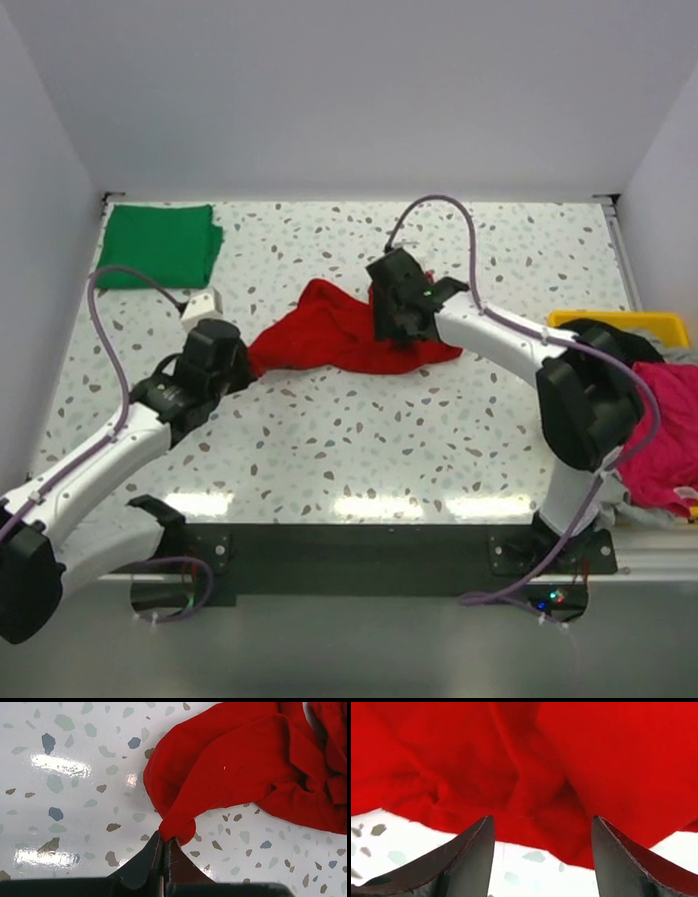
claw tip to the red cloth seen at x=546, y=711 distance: 8.4cm
